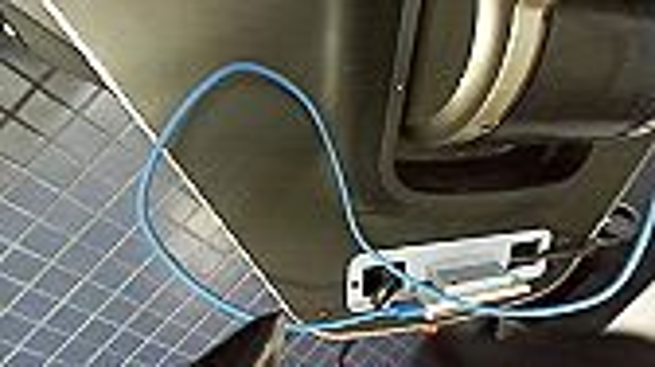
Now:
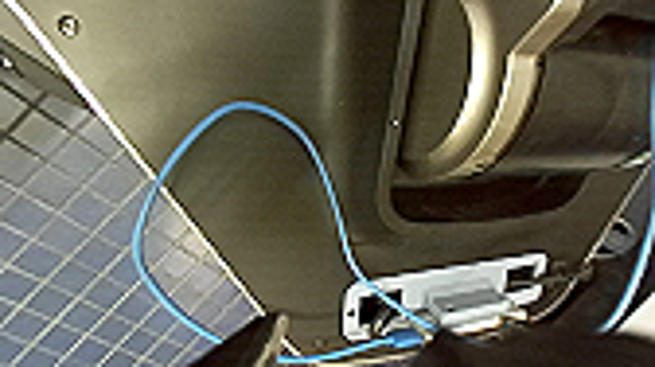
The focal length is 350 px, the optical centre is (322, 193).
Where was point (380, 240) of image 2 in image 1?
[383, 210]
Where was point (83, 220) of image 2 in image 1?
[88, 201]
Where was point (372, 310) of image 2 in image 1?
[376, 280]
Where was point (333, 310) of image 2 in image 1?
[337, 280]
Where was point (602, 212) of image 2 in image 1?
[609, 187]
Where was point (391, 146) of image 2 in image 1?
[395, 111]
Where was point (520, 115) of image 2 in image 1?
[524, 76]
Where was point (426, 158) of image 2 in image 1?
[429, 122]
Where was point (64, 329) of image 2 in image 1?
[71, 310]
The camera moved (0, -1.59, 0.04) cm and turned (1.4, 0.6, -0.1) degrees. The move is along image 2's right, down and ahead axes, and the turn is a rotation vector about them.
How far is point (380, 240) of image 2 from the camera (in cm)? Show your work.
Match in image 1: (383, 210)
Lens distortion: small
Without the rotation = (383, 210) rotated by (-1.4, -0.6, 0.1) degrees = (379, 219)
Parallax in y = 219 - 240 = -21 px
Pixels from centre = 219 - 193 = 26 px
Depth = (focal length * move down - pixels from centre * move ahead) / parallax = (350 * (-1.59) - 26 * 0.04) / (-21) = (-556.5 - 1.04) / (-21) = -557.54 / (-21) = 26.5 cm
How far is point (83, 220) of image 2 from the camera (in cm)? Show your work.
Match in image 1: (88, 201)
Lens distortion: small
Without the rotation = (88, 201) rotated by (-1.4, -0.6, 0.1) degrees = (82, 209)
Parallax in y = 209 - 220 = -11 px
Pixels from centre = 209 - 193 = 16 px
Depth = (focal length * move down - pixels from centre * move ahead) / parallax = (350 * (-1.59) - 16 * 0.04) / (-11) = (-556.5 - 0.64) / (-11) = -557.14 / (-11) = 50.6 cm
